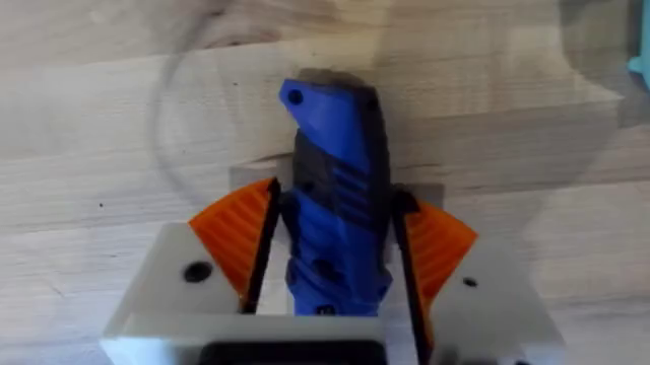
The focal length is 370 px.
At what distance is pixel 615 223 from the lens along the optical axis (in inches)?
8.25

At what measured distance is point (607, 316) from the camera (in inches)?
9.16

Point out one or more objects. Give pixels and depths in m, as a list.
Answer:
- screwdriver (335, 152): 0.177 m

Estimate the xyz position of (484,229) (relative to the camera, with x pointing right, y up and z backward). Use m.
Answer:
(0.090, -0.030, -0.214)

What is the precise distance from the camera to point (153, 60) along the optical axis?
18.7 centimetres

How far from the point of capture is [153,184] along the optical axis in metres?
0.212

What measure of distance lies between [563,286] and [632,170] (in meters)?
0.078

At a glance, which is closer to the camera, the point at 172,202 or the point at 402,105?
the point at 402,105

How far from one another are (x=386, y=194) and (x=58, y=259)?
8.18 inches

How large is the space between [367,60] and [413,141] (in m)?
0.049

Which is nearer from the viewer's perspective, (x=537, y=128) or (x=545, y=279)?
(x=537, y=128)

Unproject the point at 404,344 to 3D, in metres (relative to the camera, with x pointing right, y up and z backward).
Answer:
(0.050, -0.111, -0.245)

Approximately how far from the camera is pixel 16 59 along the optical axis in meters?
0.189

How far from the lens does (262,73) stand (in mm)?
187

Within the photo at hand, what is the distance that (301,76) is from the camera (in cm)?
18.7

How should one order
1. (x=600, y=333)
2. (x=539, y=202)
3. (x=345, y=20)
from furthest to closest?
(x=600, y=333) > (x=539, y=202) > (x=345, y=20)

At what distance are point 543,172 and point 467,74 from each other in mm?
70

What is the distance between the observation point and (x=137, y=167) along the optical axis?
208 mm
